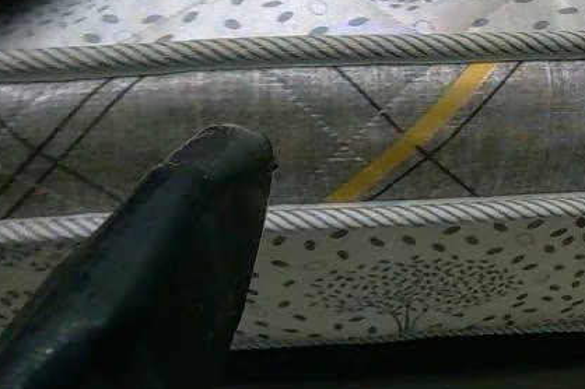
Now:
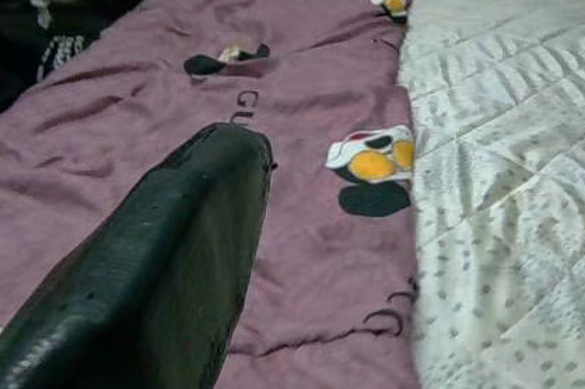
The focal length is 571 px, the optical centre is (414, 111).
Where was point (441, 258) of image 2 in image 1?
out of view
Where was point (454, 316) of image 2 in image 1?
out of view
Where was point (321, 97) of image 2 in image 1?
out of view
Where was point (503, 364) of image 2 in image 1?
out of view
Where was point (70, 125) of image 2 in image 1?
out of view
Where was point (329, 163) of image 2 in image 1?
out of view
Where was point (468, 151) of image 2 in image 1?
out of view
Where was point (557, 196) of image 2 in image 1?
out of view
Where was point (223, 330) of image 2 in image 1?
on the gripper
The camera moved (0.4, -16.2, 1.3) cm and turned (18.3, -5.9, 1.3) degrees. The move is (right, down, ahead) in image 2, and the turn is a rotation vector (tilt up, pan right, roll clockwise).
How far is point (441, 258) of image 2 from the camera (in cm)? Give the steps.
In image 1: out of view, so can't triangulate
Depth ~ 42.1 cm
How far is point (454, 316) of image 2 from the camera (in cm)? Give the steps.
In image 1: out of view, so can't triangulate
Depth ~ 37.2 cm
